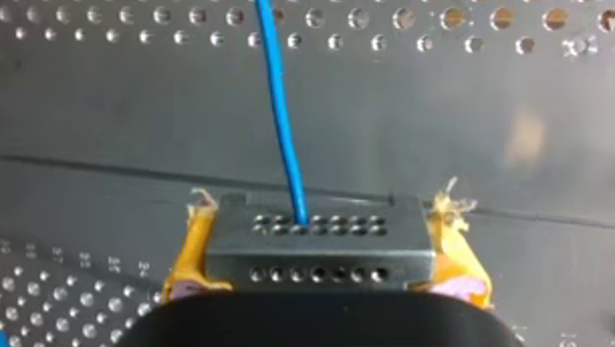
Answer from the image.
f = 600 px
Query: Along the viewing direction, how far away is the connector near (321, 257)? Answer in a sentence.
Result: The estimated depth of the connector near (321, 257) from the camera is 0.112 metres.
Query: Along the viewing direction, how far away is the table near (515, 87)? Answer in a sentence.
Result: The estimated depth of the table near (515, 87) from the camera is 0.248 metres.
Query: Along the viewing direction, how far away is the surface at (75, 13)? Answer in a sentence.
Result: The estimated depth of the surface at (75, 13) from the camera is 0.318 metres.
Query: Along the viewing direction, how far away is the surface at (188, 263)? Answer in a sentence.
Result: The estimated depth of the surface at (188, 263) from the camera is 0.119 metres.
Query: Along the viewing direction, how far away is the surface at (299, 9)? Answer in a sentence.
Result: The estimated depth of the surface at (299, 9) from the camera is 0.275 metres.
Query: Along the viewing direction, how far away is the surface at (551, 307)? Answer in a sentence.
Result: The estimated depth of the surface at (551, 307) from the camera is 0.260 metres.
